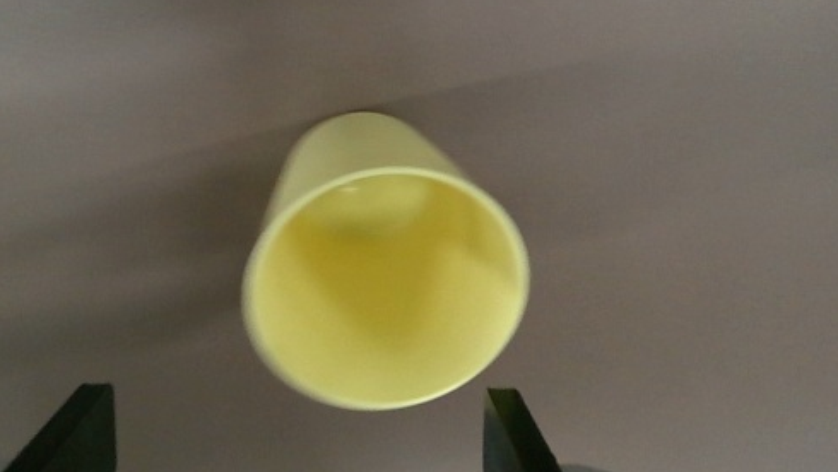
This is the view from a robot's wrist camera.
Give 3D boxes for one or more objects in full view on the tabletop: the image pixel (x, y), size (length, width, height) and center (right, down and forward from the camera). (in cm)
- yellow cup: [378, 276], [7.6, 7.5, 8.3], [-1.7, -0.2, 22.4] cm

